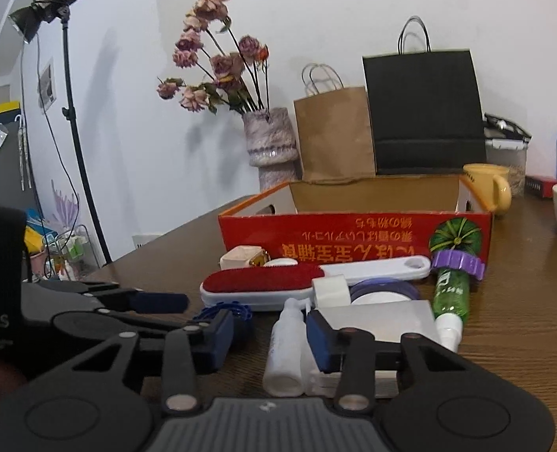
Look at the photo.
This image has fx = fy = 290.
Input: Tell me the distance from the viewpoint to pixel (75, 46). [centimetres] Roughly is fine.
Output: Its depth is about 115 centimetres.
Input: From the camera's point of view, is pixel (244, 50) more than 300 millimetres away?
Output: Yep.
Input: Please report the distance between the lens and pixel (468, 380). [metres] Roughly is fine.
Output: 0.05 metres.
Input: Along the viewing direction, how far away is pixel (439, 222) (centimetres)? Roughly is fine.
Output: That's 26 centimetres.
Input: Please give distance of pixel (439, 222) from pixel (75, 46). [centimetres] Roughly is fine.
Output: 191 centimetres
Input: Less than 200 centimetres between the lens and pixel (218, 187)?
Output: Yep.
